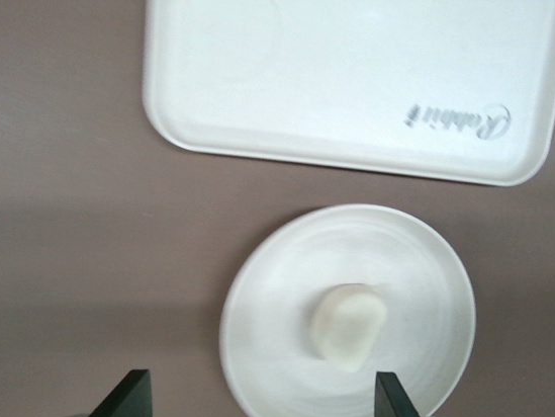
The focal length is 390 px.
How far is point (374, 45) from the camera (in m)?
0.280
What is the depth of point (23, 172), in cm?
26.4
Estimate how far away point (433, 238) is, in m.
0.294
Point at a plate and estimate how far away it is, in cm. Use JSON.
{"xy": [314, 405], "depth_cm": 31.3}
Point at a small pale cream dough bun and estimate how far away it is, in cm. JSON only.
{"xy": [350, 316], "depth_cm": 29.2}
